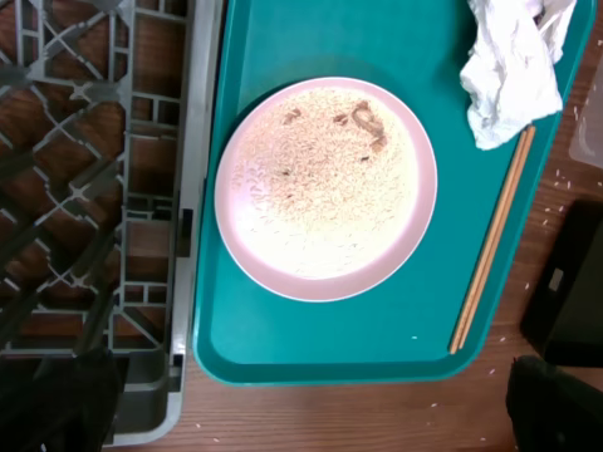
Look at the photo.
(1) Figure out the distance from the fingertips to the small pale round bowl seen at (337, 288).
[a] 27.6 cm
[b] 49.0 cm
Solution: a
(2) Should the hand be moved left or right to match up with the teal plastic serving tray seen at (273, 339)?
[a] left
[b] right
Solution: a
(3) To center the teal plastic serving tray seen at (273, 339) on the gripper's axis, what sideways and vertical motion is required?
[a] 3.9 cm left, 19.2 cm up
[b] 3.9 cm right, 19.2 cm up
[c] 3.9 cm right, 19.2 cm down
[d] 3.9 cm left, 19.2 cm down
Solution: d
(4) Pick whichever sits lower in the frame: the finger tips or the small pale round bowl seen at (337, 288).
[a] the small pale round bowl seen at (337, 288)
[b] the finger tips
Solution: b
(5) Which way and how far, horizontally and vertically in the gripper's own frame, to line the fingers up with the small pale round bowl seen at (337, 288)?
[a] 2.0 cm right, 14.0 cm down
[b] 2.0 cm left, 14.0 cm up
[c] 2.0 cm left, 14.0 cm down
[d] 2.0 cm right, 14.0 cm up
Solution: a
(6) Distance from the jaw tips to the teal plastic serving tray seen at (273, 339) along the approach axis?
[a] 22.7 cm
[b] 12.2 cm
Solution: a
